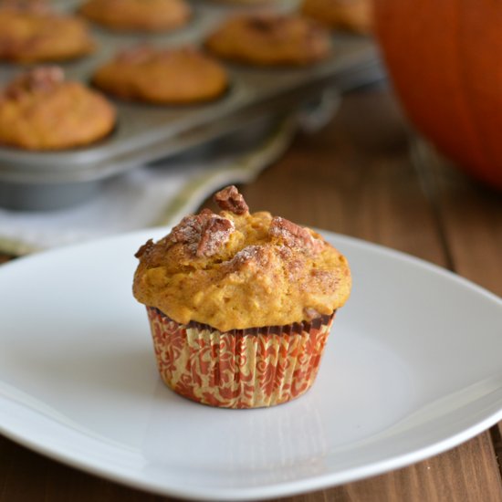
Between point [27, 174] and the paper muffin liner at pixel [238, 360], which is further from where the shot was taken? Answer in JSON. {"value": "point [27, 174]"}
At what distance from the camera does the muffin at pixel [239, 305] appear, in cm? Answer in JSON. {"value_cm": 48.8}
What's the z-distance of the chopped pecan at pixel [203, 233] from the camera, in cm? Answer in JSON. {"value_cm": 50.4}
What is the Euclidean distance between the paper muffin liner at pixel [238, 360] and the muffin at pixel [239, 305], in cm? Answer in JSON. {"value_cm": 2.4}
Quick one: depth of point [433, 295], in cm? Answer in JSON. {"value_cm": 56.5}
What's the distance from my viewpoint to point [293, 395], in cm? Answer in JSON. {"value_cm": 51.4}
